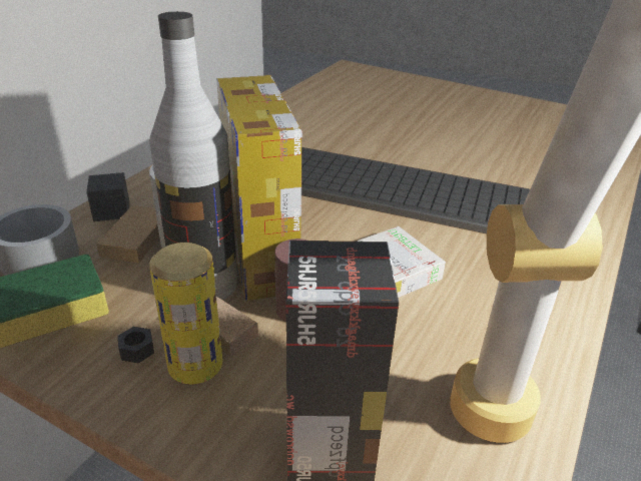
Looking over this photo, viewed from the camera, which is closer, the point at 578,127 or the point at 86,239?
the point at 578,127

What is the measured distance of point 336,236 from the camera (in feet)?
2.499

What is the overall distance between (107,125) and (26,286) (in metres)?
0.589

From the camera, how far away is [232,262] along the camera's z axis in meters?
0.643

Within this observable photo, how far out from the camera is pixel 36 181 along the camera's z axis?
39.93 inches

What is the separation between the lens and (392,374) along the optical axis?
0.567m

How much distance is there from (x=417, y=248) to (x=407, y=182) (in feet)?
0.596

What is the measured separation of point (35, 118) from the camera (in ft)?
3.198

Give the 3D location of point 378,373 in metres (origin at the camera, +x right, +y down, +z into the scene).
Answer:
(0.039, 0.090, 0.391)

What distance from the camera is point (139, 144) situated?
1.209m

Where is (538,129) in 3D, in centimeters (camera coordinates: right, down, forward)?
(40.6, -20.6, 107.1)

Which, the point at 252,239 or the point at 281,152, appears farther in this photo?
the point at 252,239

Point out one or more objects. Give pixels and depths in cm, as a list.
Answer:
- bottle (192,156): 54.1 cm
- box (260,175): 56.5 cm
- nut (137,350): 56.1 cm
- cube (107,196): 76.0 cm

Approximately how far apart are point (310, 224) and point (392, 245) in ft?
0.433

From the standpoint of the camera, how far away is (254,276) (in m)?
0.633

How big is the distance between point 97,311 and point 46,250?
10.9 cm

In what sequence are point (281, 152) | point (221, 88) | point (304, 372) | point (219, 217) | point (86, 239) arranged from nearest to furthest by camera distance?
1. point (304, 372)
2. point (281, 152)
3. point (219, 217)
4. point (221, 88)
5. point (86, 239)

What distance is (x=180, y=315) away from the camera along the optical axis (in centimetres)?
49.4
